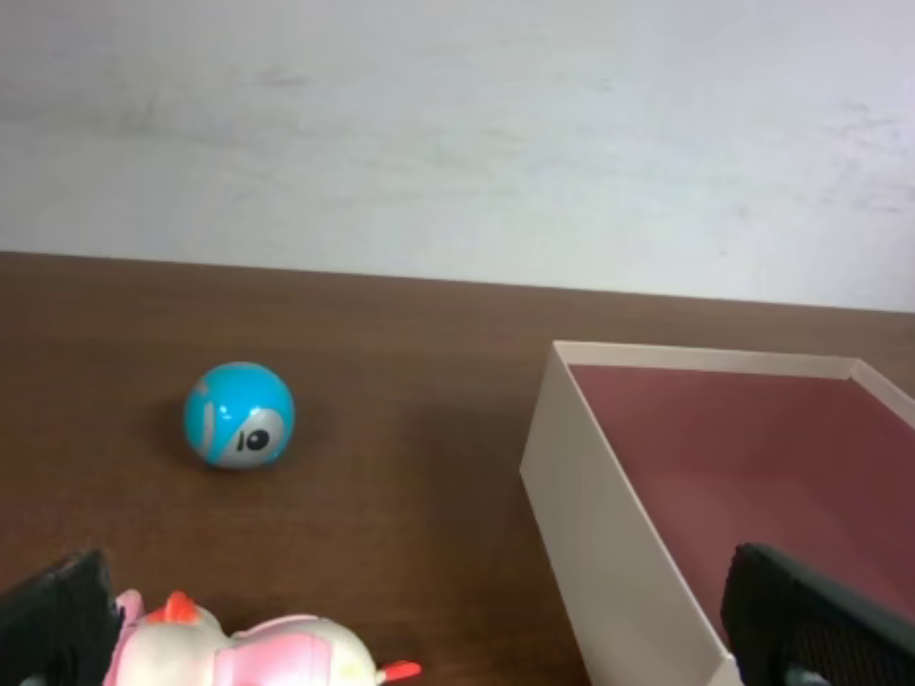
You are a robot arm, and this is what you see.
how far left-right is the blue ball relative to the hand
Measure in m. A rough figure will do.
left by 0.10 metres
Relative to my gripper, is the pink-and-white duck toy on the left or the right?
left
Distance from the jaw tips to the blue ball along the approach axis? Measure in m. A rough figure will do.
0.22 metres
Homework: given the wrist camera view, must the robot's hand move up or down to point directly at the pink-and-white duck toy?
down
